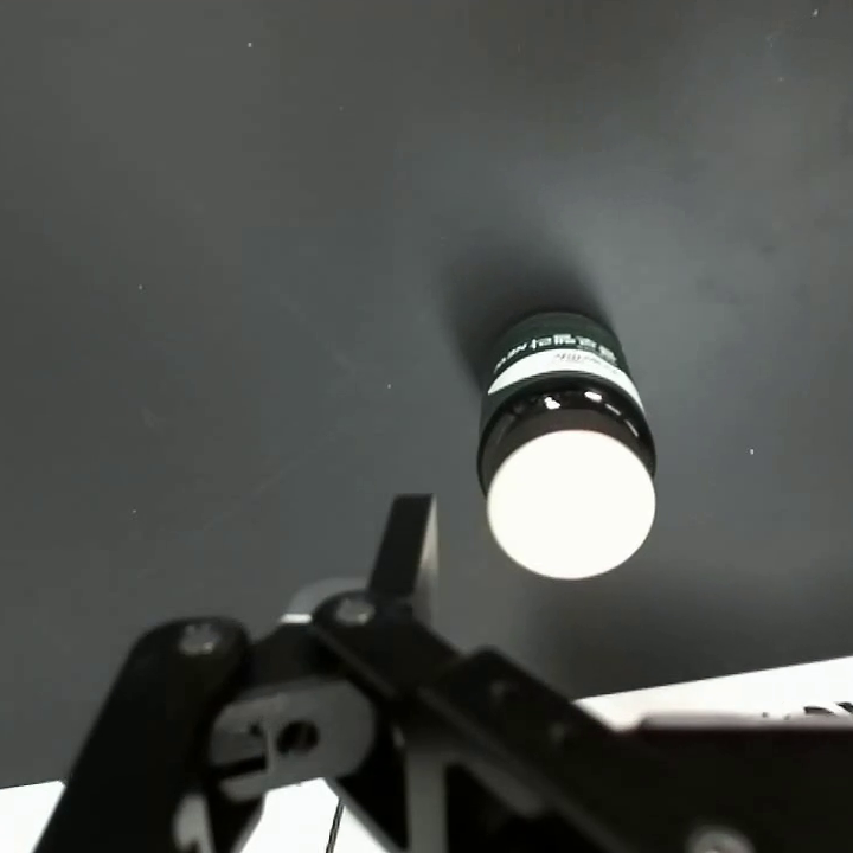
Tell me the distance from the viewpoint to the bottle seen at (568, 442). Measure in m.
About 0.271 m
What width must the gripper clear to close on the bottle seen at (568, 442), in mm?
About 59 mm
